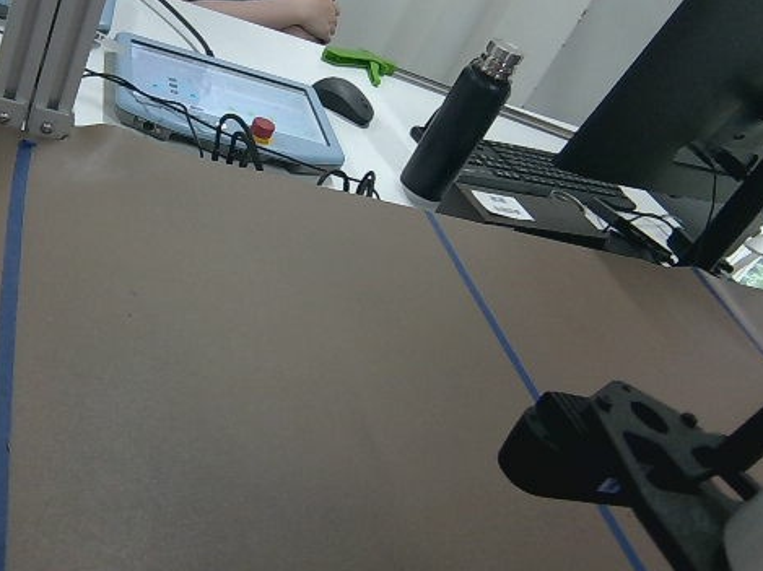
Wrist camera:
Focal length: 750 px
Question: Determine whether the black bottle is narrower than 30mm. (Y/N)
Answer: N

